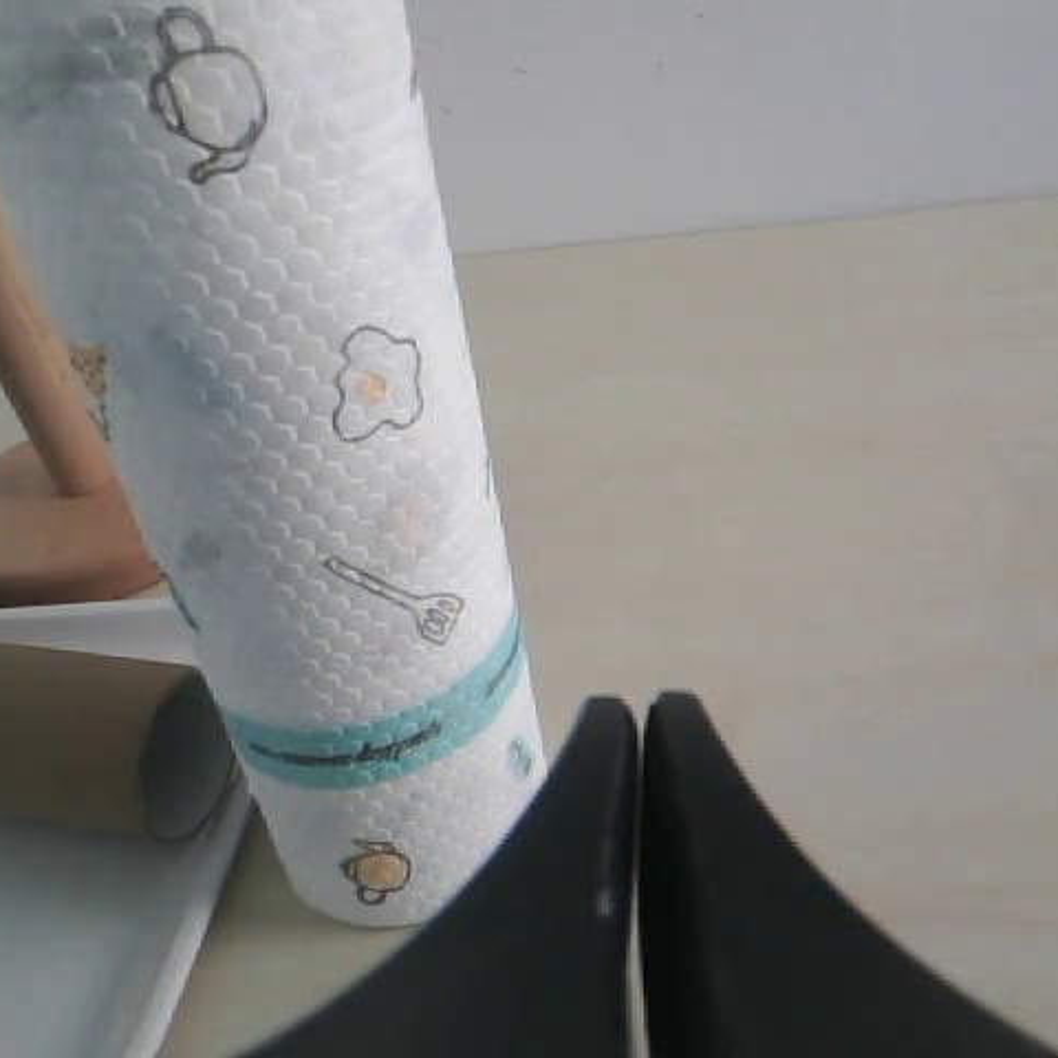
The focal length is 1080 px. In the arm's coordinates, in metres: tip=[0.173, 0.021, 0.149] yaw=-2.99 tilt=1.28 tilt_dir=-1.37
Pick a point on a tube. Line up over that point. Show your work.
Tube: at (56, 752)
Going straight down, the gripper lands: below the image
Gap right in the image ≈ -0.186 m
Gap up in the image ≈ 0.127 m
Image right, in the arm's axes = (cos(yaw), sin(yaw)) = (cos(-2.99), sin(-2.99)) = (-0.989, -0.151)
Image up, in the arm's axes = (-sin(yaw), cos(yaw)) = (0.151, -0.989)
Move = gap right × image right + gap up × image up = -0.186 × (-0.989, -0.151) + 0.127 × (0.151, -0.989) = (0.203, -0.098) m
Goal = tip + move = (0.173, 0.021) + (0.203, -0.098) = (0.376, -0.077) m
Length of the move = √(0.203² + (-0.098)²) = 0.225 m
Already lined up (within 0.02 m)? 0.225 ≥ 0.02, so no
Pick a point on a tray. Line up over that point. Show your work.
Tray: at (56, 951)
Going straight down, the gripper lands: below the image
Gap right in the image ≈ -0.187 m
Gap up in the image ≈ 0.088 m
Image right, in the arm's axes = (cos(yaw), sin(yaw)) = (cos(-2.99), sin(-2.99)) = (-0.989, -0.151)
Image up, in the arm's axes = (-sin(yaw), cos(yaw)) = (0.151, -0.989)
Move = gap right × image right + gap up × image up = -0.187 × (-0.989, -0.151) + 0.088 × (0.151, -0.989) = (0.198, -0.059) m
Goal = tip + move = (0.173, 0.021) + (0.198, -0.059) = (0.371, -0.038) m
Length of the move = √(0.198² + (-0.059)²) = 0.207 m
Already lined up (within 0.02 m)? 0.207 ≥ 0.02, so no
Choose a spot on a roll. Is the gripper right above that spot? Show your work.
Roll: at (300, 422)
Going straight down, the gripper lands: below the image
Gap right in the image ≈ -0.069 m
Gap up in the image ≈ 0.100 m
Image right, in the arm's axes = (cos(yaw), sin(yaw)) = (cos(-2.99), sin(-2.99)) = (-0.989, -0.151)
Image up, in the arm's axes = (-sin(yaw), cos(yaw)) = (0.151, -0.989)
Move = gap right × image right + gap up × image up = -0.069 × (-0.989, -0.151) + 0.100 × (0.151, -0.989) = (0.083, -0.088) m
Goal = tip + move = (0.173, 0.021) + (0.083, -0.088) = (0.256, -0.067) m
Length of the move = √(0.083² + (-0.088)²) = 0.121 m
Lined up (within 0.02 m)? 0.121 ≥ 0.02, so no
